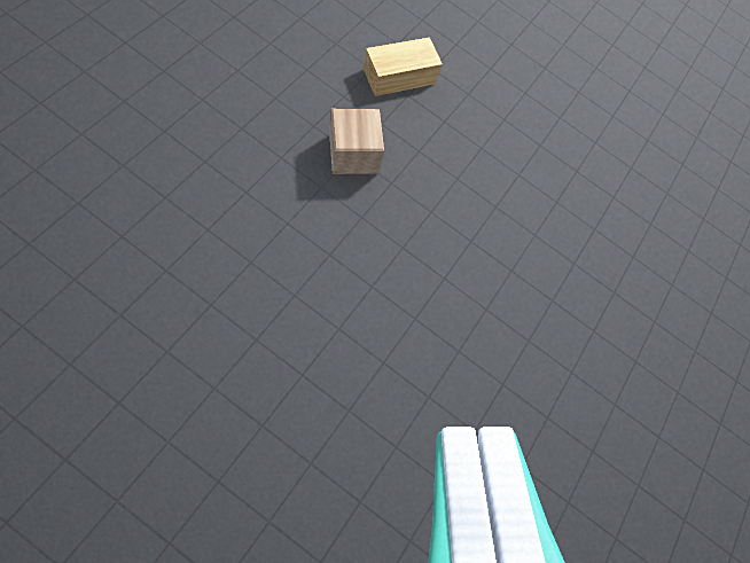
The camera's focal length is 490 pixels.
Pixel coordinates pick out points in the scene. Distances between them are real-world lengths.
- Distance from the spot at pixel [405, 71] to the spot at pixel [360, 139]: 8.4 centimeters
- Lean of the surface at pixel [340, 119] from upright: 89°
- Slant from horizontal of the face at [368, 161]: 90°
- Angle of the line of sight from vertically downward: 18°
